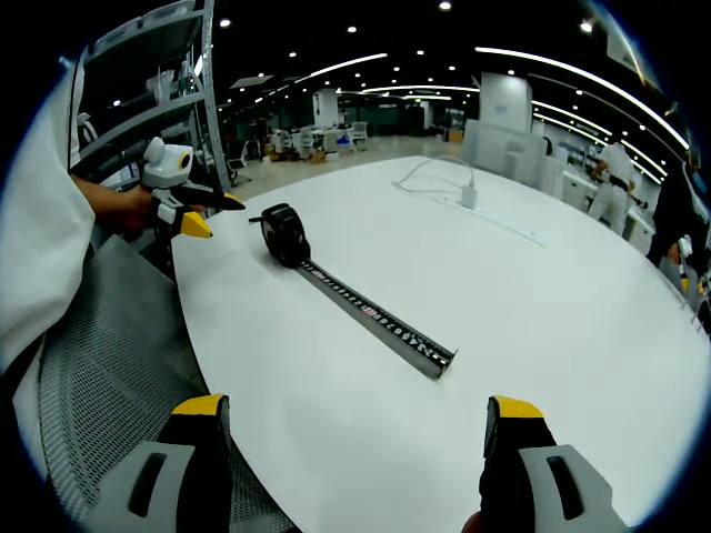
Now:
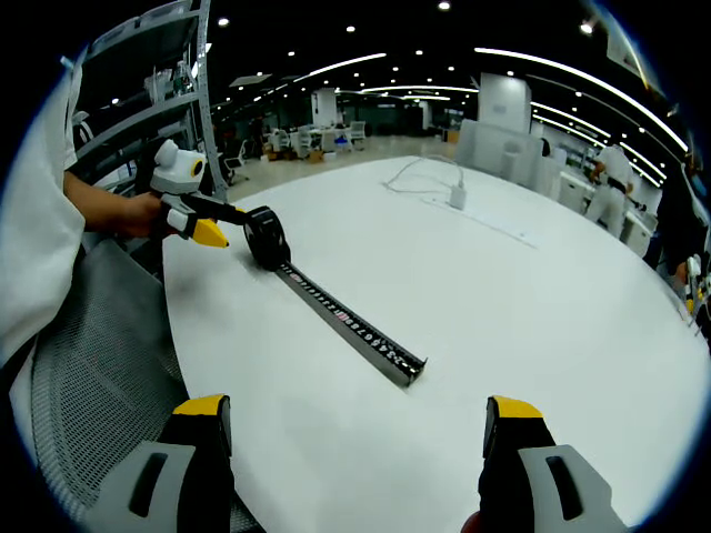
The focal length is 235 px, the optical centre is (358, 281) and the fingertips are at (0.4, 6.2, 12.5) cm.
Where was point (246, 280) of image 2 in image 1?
[264, 277]
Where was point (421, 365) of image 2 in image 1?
[450, 357]
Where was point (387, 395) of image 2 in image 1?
[410, 390]
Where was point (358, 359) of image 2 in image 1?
[387, 353]
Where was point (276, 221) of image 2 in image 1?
[296, 218]
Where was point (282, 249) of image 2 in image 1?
[302, 246]
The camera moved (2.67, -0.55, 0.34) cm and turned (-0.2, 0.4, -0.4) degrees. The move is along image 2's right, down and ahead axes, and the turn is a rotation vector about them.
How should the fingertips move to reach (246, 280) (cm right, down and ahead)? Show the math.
In image 1: (264, 277)
Lens distortion: too large to triangulate
Depth by eye ~ 30.9 cm
Right of the camera ~ -16.1 cm
Down from the camera ~ -0.2 cm
From the fingertips = (right, down, depth) - fingertips = (-16.1, -0.2, 30.9) - (0.4, 6.2, 12.5) = (-16.5, -6.4, 18.4) cm
Is that point where the fingertips would close? no
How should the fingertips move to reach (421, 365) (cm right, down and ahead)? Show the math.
In image 1: (450, 357)
Lens distortion: too large to triangulate
Depth by eye ~ 19.6 cm
Right of the camera ~ 5.6 cm
Down from the camera ~ 7.5 cm
From the fingertips = (right, down, depth) - fingertips = (5.6, 7.5, 19.6) - (0.4, 6.2, 12.5) = (5.2, 1.3, 7.1) cm
Is that point where the fingertips would close? no
